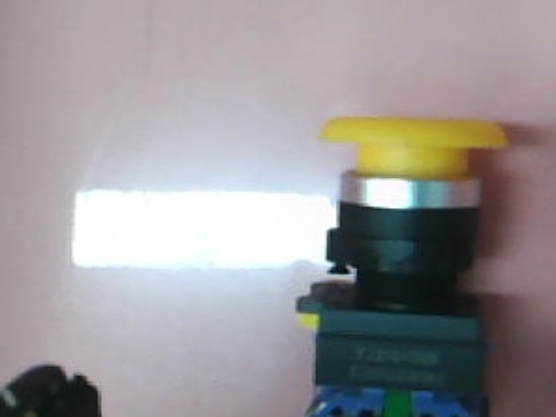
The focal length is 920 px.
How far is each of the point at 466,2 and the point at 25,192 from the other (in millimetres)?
112

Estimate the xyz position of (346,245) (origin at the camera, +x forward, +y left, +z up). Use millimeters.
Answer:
(186, -14, -7)

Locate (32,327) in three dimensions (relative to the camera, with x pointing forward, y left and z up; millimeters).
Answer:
(223, 56, -27)

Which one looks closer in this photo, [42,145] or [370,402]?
[370,402]

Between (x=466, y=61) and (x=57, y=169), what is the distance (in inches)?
3.88

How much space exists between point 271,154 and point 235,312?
0.037 metres

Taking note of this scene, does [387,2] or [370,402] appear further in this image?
[387,2]

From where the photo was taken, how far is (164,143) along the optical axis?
0.717ft

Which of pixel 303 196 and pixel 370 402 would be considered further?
pixel 303 196

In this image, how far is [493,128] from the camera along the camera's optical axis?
0.179m

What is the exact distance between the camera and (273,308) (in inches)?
8.43

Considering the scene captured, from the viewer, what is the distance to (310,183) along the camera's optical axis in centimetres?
21.3

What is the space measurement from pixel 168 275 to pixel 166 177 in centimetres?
2.3

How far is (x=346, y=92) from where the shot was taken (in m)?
0.211

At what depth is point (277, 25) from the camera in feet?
0.703

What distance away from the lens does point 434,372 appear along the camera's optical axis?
177mm

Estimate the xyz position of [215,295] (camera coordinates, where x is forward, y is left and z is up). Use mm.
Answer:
(216, 14, -20)

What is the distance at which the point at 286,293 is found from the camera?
0.214m

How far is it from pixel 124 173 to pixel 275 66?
0.141 ft

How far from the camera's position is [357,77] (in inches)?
8.30
